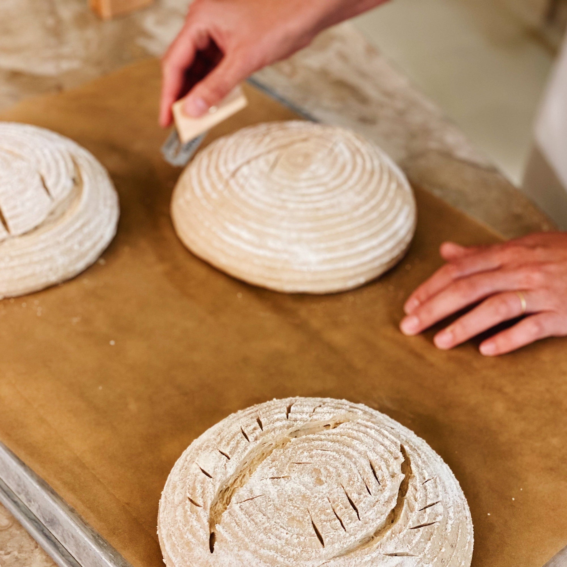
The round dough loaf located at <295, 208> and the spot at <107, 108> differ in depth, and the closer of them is the round dough loaf located at <295, 208>.
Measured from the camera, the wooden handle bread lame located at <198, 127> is 79.1 centimetres away.
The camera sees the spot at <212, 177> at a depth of 80.1 centimetres.
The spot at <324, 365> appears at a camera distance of 74.4 centimetres.
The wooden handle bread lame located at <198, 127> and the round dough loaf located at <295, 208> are 10.2 centimetres apart.
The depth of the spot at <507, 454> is 69.8 centimetres.
